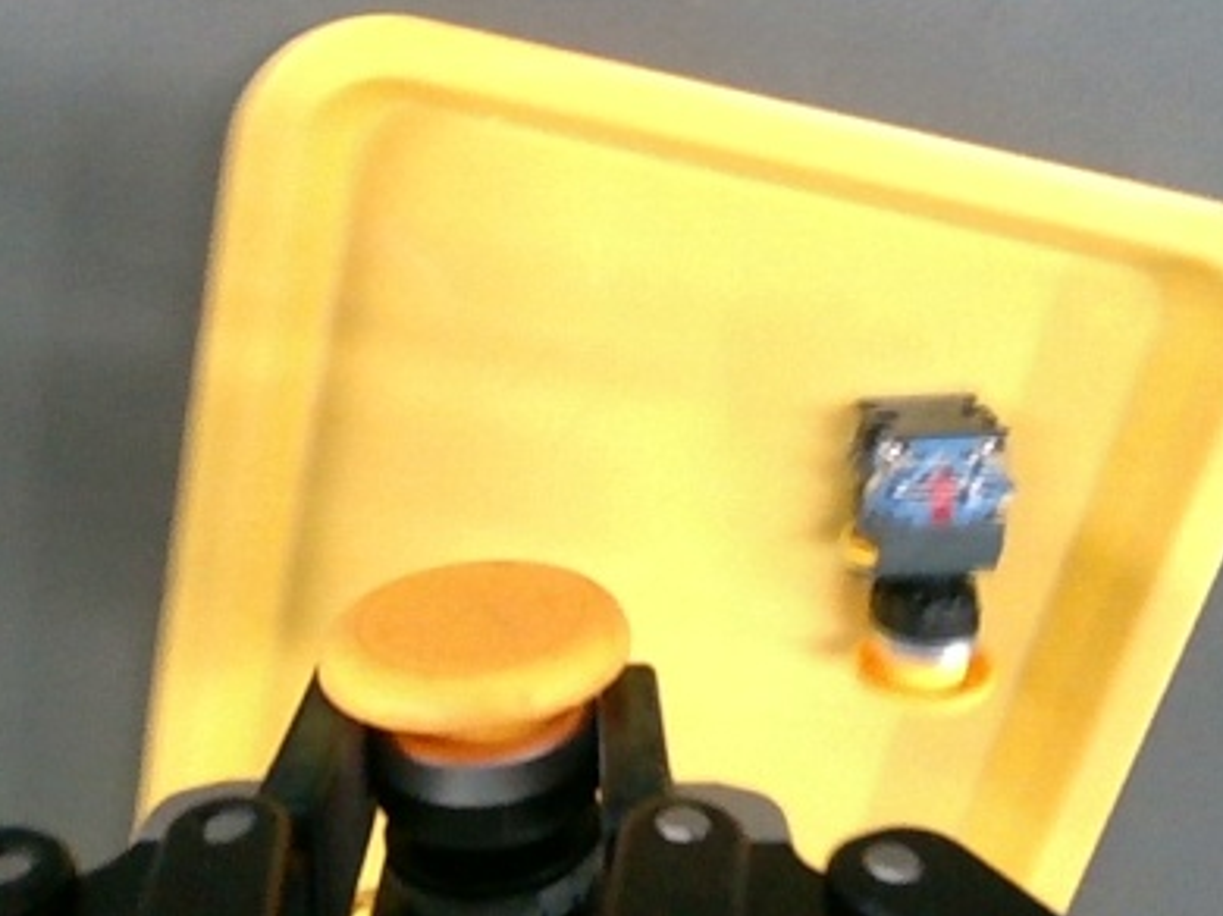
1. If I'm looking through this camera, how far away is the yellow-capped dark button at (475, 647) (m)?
0.15
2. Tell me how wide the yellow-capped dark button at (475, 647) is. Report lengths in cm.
4
